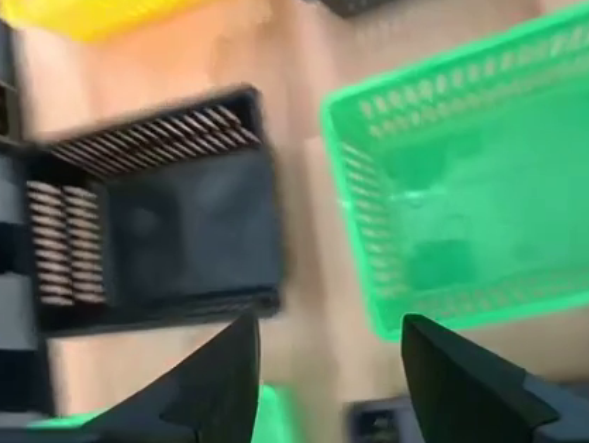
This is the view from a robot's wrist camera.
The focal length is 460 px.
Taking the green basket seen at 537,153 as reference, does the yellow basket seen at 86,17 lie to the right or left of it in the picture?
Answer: left
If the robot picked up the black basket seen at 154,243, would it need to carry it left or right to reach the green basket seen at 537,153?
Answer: right
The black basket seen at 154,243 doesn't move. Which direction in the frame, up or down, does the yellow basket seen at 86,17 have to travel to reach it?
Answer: down
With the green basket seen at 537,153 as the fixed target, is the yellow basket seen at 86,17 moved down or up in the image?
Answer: down
